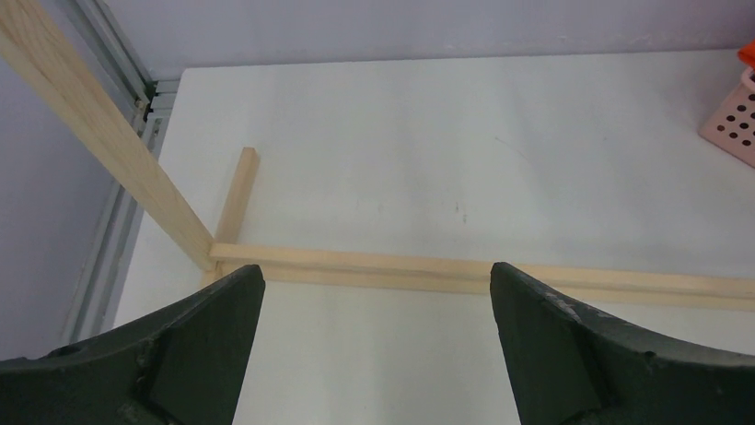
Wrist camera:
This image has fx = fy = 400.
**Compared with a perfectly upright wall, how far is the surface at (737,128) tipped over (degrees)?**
About 5°

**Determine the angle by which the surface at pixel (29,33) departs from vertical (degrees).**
About 3°

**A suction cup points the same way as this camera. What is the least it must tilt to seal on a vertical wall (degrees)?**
About 58°

